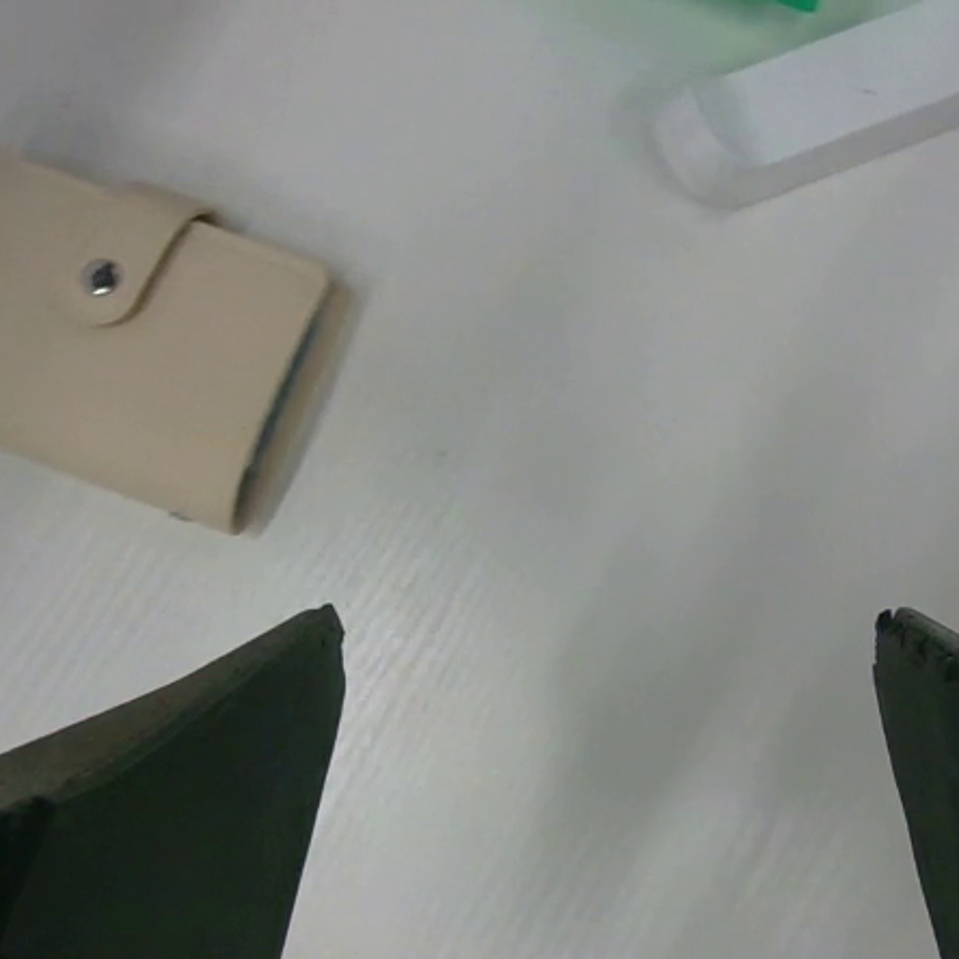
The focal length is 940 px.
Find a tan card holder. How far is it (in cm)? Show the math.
Location: (96, 335)
Opposite edges: (52, 464), (158, 188)
Size in the image = √((158 - 52)² + (464 - 188)²) = 296 px
True size ≈ 8.1 cm
Distance = focal length × true size / size in the image = 940 × 8.1 / 296 = 25.7 cm
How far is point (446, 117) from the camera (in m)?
0.27
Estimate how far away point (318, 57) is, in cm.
27.3
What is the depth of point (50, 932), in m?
0.07
